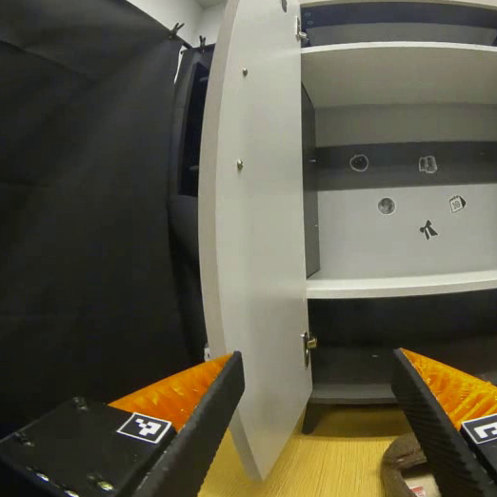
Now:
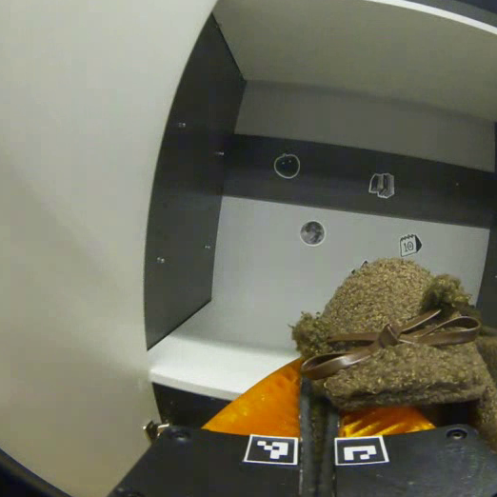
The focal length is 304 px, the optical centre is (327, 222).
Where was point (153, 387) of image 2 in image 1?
[308, 303]
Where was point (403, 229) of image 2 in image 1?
[449, 193]
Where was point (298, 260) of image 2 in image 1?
[380, 226]
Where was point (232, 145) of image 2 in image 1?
[317, 154]
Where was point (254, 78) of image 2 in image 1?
[320, 106]
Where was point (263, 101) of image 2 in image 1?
[330, 121]
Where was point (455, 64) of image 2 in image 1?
[453, 72]
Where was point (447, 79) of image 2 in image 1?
[452, 83]
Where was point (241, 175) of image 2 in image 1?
[328, 174]
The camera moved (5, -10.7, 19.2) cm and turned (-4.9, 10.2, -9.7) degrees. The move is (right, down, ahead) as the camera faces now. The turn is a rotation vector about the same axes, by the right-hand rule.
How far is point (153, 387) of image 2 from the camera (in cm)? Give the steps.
Same point in image 1: (308, 303)
Lens distortion: too large to triangulate
Depth ≈ 23.2 cm
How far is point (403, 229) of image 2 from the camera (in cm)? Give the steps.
Same point in image 1: (449, 193)
Lens distortion: too large to triangulate
Depth ≈ 50.6 cm
